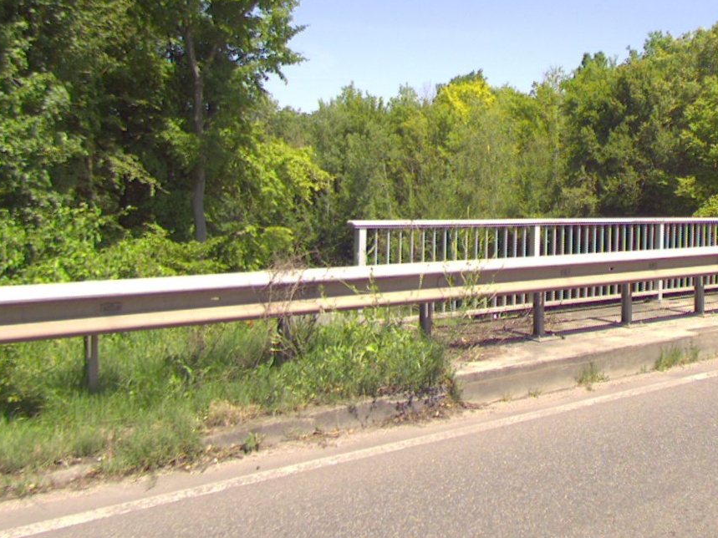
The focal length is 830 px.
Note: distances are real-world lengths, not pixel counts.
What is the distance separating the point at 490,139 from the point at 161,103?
3518 centimetres

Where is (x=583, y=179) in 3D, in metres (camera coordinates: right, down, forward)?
(12.91, -4.97, 46.72)

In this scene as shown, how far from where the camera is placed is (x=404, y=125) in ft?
241

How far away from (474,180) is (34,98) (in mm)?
42016

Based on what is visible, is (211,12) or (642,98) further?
(642,98)

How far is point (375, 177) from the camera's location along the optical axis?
62449mm

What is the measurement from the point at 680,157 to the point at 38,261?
36.2 meters

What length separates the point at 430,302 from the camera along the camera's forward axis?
6694 mm

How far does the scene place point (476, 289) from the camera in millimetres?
6472

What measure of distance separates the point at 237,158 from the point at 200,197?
1.16 m

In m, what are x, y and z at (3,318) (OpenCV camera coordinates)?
(-1.87, 0.24, 4.59)

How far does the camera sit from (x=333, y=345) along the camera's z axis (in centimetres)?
4172

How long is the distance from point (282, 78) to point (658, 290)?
8.39 meters

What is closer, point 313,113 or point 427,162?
point 427,162

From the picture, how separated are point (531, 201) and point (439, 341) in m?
9.80

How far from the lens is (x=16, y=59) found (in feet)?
31.5

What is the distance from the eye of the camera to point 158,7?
14.1 metres

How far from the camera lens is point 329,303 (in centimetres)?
560

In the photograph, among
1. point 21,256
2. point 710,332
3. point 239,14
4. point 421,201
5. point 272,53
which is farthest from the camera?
point 421,201

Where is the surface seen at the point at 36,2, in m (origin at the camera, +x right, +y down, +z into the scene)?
(-3.67, -2.93, 9.55)

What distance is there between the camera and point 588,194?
143ft

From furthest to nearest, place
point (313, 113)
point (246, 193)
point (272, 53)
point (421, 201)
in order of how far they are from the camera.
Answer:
point (313, 113) > point (421, 201) > point (246, 193) > point (272, 53)

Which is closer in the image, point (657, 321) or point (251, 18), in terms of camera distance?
point (657, 321)
